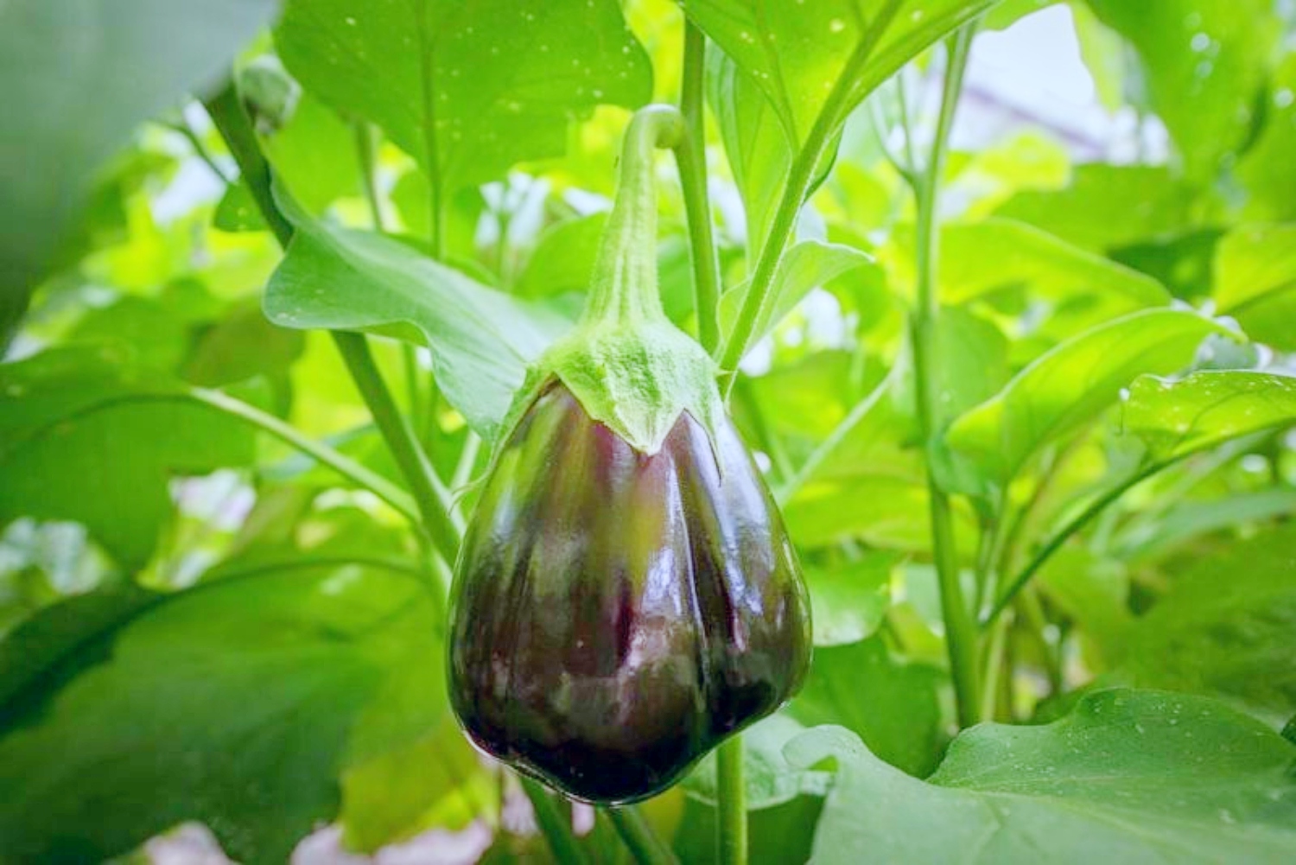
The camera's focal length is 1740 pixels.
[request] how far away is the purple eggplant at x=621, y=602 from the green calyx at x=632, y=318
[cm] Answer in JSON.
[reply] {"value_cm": 9.4}
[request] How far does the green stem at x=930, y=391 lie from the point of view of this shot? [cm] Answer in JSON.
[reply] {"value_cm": 74.0}
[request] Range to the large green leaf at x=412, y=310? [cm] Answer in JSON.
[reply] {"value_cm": 57.7}
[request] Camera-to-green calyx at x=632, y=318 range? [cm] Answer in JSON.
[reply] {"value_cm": 52.4}
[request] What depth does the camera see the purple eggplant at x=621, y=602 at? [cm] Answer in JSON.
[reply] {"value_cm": 47.5}
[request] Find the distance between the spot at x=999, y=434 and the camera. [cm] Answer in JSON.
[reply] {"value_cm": 69.3}
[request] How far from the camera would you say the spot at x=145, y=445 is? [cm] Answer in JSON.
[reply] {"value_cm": 82.0}
